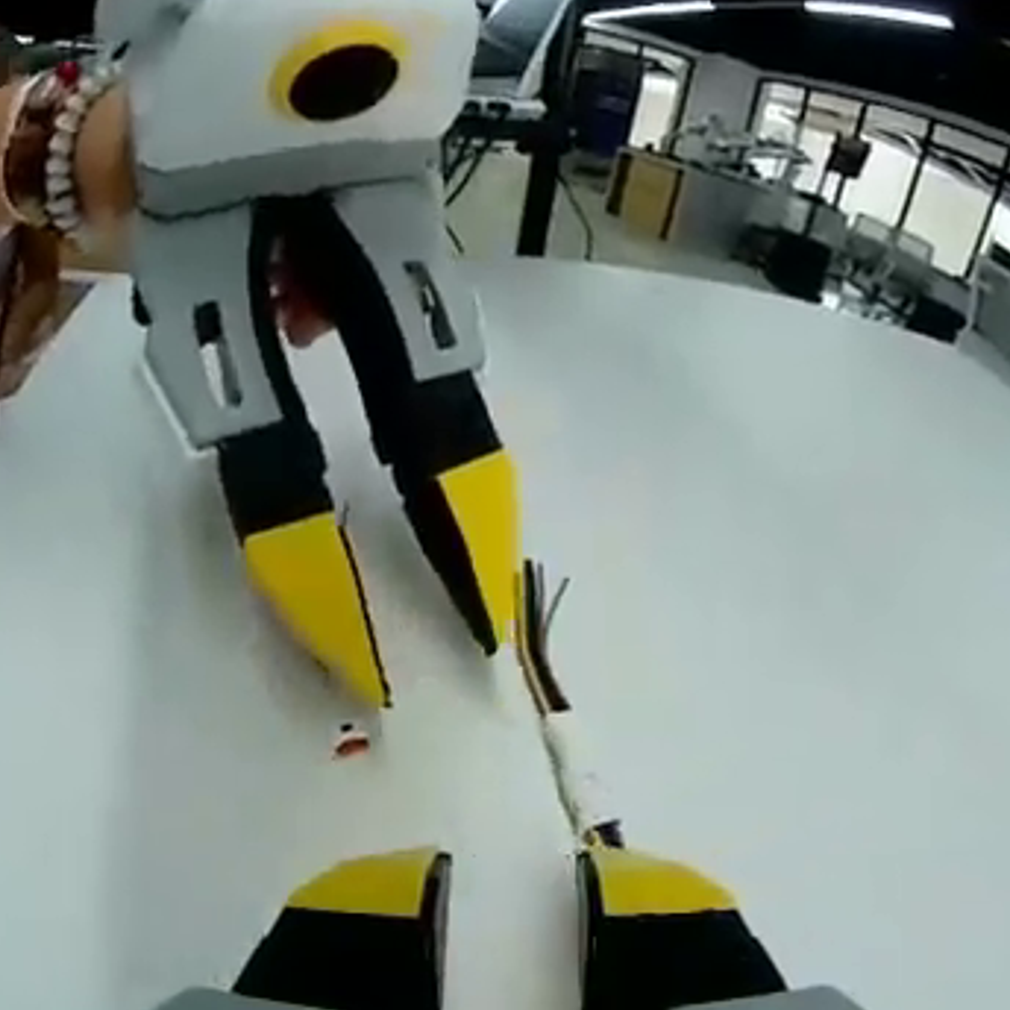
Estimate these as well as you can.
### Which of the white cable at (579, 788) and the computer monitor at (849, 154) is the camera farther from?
the computer monitor

